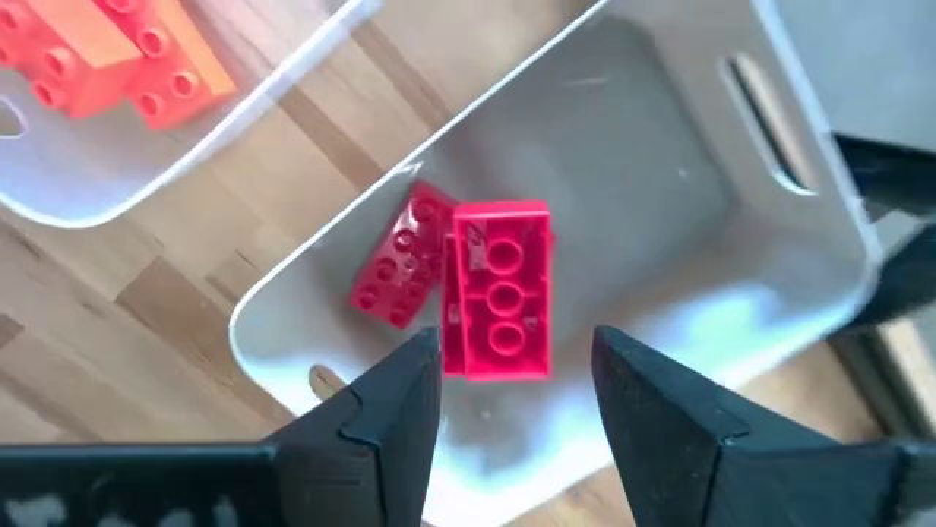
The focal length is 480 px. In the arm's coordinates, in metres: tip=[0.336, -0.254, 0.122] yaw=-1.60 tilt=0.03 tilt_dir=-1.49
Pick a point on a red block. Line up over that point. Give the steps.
Red block: at (502, 227)
Going straight down, the gripper lands at: (506, 267)
Error right in the image ≈ -0.001 m
Error up in the image ≈ 0.012 m
Image right, in the arm's axes = (cos(yaw), sin(yaw)) = (cos(-1.60), sin(-1.60)) = (-0.029, -1.000)
Image up, in the arm's axes = (-sin(yaw), cos(yaw)) = (1.000, -0.029)
Move = error right · image right + error up · image up = -0.001 · (-0.029, -1.000) + 0.012 · (1.000, -0.029) = (0.012, 0.001) m
Goal = tip + move = (0.336, -0.254) + (0.012, 0.001) = (0.348, -0.253) m
Length of the move = √(0.012² + 0.001²) = 0.012 m
Lined up before the move (within 0.02 m)? 0.012 < 0.02, so yes
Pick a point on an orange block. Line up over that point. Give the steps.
Orange block: at (66, 49)
Going straight down, the gripper lands at: (506, 267)
Error right in the image ≈ -0.141 m
Error up in the image ≈ 0.068 m
Image right, in the arm's axes = (cos(yaw), sin(yaw)) = (cos(-1.60), sin(-1.60)) = (-0.029, -1.000)
Image up, in the arm's axes = (-sin(yaw), cos(yaw)) = (1.000, -0.029)
Move = error right · image right + error up · image up = -0.141 · (-0.029, -1.000) + 0.068 · (1.000, -0.029) = (0.072, 0.139) m
Goal = tip + move = (0.336, -0.254) + (0.072, 0.139) = (0.408, -0.115) m
Length of the move = √(0.072² + 0.139²) = 0.157 m
Lined up before the move (within 0.02 m)? 0.157 ≥ 0.02, so no
